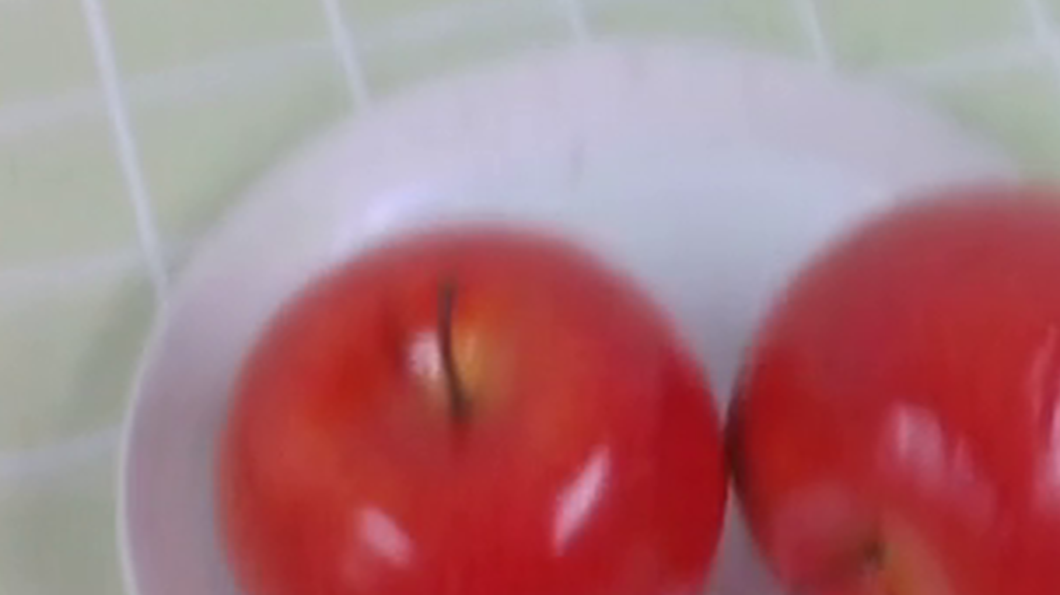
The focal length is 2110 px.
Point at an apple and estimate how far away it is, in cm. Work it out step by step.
Position in the image: (470, 449)
Endpoints: (218, 476), (725, 476)
Apparent size = 725 − 218 = 507 px
Actual size ≈ 7.7 cm
Depth = focal length × actual size / apparent size = 2110 × 7.7 / 507 = 32.0 cm
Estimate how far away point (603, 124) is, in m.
0.418
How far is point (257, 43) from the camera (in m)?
0.438
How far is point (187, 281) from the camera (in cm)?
38.5
